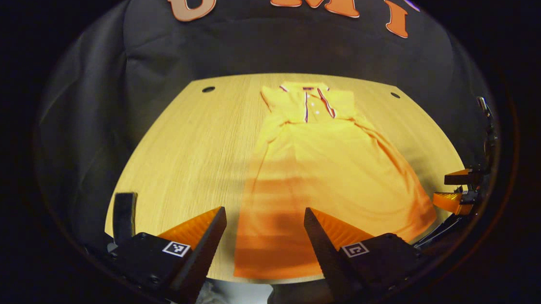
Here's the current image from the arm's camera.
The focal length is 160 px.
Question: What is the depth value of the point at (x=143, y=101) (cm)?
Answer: 52.0 centimeters

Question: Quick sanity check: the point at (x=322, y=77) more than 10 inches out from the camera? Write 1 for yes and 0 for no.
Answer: 1

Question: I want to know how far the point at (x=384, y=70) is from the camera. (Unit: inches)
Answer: 20.0 inches

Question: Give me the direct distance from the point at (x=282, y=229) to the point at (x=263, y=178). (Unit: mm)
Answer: 105 millimeters

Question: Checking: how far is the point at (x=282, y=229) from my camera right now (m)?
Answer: 0.200 meters

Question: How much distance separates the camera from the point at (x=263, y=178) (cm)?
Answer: 26.3 centimeters

